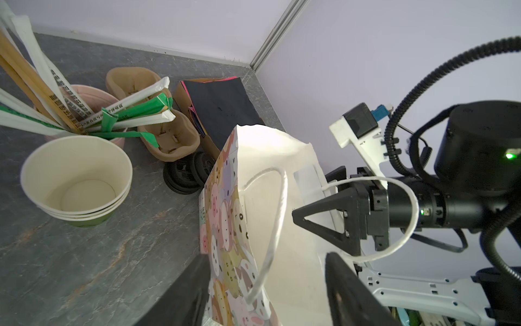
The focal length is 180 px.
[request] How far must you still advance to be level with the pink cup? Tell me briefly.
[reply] Roughly 22.7 cm ahead of the tips.
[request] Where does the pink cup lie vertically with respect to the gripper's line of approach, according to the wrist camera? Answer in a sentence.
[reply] Shift 4.1 cm up to line up.
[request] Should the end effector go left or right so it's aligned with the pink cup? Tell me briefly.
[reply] Confirmed: left.
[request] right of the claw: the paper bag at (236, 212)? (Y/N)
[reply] N.
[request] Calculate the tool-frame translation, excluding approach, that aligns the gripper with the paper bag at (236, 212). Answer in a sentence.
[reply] Shift 2.8 cm left and 4.6 cm down.
